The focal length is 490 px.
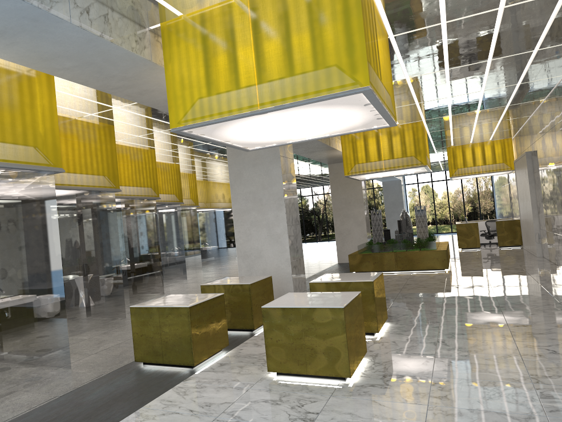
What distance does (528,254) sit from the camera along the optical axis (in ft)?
83.4

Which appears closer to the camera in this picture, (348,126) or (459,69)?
(348,126)

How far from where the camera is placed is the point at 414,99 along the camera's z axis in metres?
16.8

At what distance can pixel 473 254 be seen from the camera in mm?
27227

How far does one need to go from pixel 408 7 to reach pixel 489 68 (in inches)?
233

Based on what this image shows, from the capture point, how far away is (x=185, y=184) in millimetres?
28221

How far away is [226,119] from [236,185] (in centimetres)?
718

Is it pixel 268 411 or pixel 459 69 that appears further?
pixel 459 69

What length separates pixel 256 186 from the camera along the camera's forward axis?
14.5m

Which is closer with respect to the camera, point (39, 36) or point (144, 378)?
point (39, 36)

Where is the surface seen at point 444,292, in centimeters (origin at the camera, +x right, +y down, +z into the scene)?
(464, 241, 1593)

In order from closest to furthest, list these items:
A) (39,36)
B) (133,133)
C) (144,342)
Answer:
(39,36) < (144,342) < (133,133)

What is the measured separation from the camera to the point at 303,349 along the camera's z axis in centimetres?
783

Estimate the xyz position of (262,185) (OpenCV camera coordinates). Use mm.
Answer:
(-548, -744, 14431)

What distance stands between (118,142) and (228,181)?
20622 mm

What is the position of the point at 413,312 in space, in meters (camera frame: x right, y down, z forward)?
(3.14, 2.49, 13.04)

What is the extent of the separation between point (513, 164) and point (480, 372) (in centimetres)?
2431

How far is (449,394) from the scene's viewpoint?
23.6 ft

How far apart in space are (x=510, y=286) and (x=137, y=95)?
1233cm

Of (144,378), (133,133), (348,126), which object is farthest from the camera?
(133,133)

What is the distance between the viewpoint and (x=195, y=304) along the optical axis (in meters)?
8.69

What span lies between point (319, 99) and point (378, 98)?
111 cm

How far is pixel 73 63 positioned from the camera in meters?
7.42
